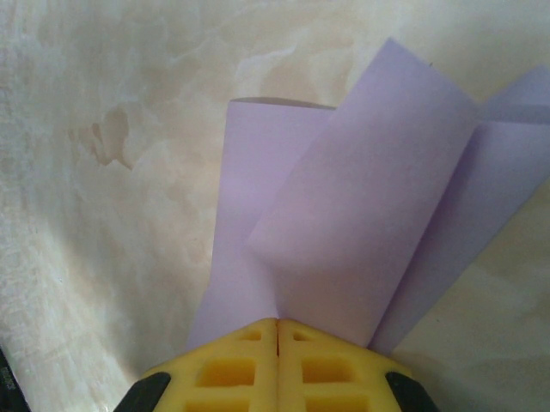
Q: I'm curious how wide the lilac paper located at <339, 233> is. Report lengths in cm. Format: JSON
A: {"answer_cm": 3.1}
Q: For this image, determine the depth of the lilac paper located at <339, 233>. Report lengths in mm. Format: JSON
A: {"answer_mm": 75}
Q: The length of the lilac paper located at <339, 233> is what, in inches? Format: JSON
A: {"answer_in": 2.5}
